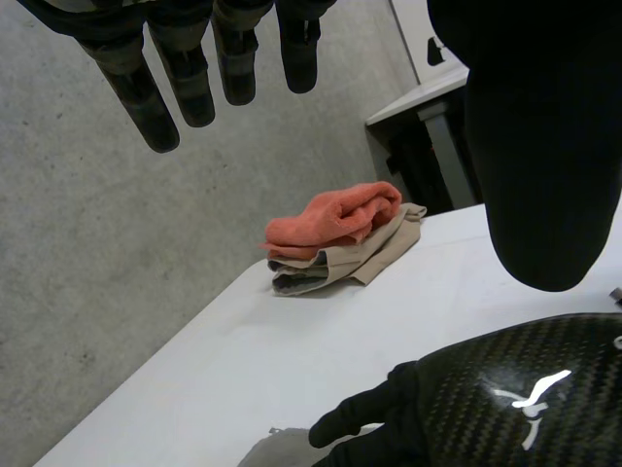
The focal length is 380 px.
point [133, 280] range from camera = 0.704 meters
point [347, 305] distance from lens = 0.537 meters
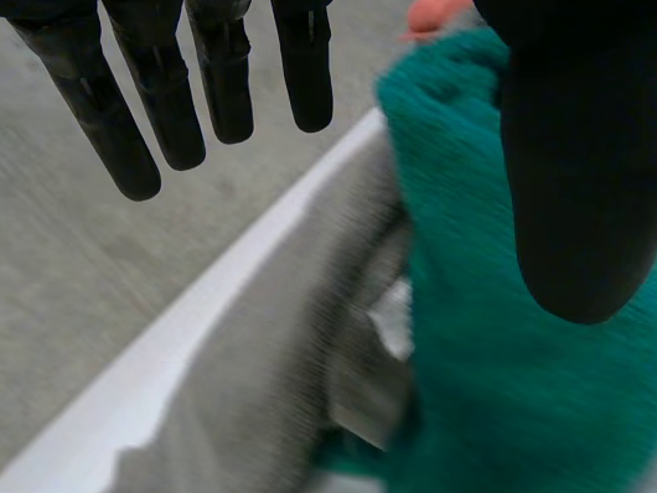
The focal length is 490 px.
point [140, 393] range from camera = 0.500 meters
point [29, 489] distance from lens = 0.478 meters
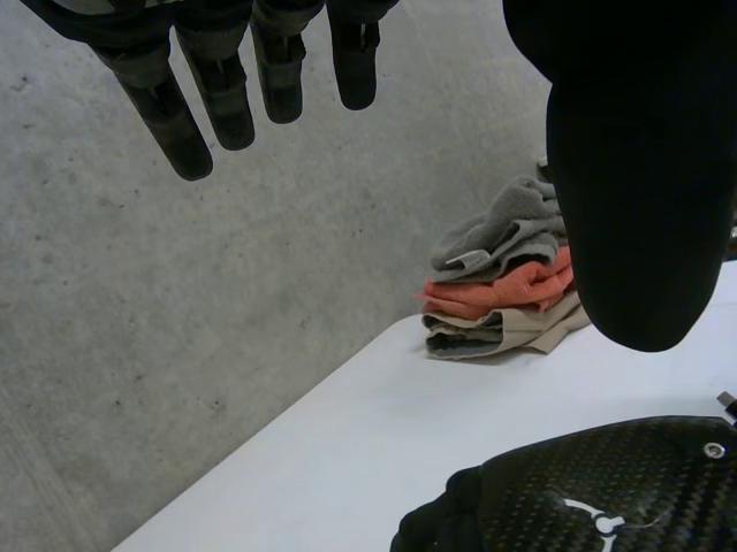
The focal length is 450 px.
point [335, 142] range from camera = 0.943 meters
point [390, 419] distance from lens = 0.556 meters
